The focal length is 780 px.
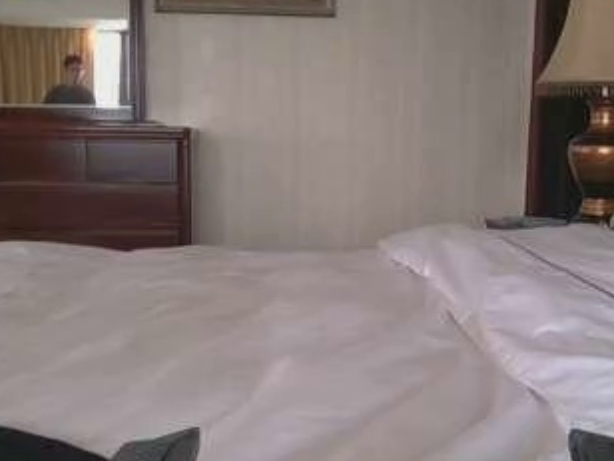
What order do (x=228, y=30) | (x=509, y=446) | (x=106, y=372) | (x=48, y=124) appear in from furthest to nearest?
(x=228, y=30) → (x=48, y=124) → (x=106, y=372) → (x=509, y=446)

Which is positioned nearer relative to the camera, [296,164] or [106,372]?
[106,372]

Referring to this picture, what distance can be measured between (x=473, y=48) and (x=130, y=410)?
3.28 meters

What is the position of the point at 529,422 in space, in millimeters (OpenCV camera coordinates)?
(192, 166, 658)

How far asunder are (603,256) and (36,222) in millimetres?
2459

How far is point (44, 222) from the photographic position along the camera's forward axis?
3.13 meters

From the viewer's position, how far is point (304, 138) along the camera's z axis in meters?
3.65

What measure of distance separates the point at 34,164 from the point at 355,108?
1430mm

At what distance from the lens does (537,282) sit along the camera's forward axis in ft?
3.28

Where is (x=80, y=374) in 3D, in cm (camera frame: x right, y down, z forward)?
(-22.3, 14.2, 77.7)

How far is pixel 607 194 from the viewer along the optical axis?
7.963 feet

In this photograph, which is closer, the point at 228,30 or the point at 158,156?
the point at 158,156

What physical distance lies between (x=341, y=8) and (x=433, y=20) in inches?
16.94

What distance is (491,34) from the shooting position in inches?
144.05

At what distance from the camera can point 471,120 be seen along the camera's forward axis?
369.9 cm

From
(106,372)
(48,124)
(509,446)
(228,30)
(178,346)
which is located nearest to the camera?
(509,446)

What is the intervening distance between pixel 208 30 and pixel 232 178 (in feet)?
2.19

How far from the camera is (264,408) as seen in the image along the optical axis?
0.70 m

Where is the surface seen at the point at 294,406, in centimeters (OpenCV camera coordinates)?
(-1.1, 15.7, 69.4)

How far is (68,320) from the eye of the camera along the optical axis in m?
1.00

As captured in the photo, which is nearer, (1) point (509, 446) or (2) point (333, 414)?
(1) point (509, 446)

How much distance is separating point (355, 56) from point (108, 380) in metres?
3.05

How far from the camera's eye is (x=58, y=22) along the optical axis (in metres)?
3.48
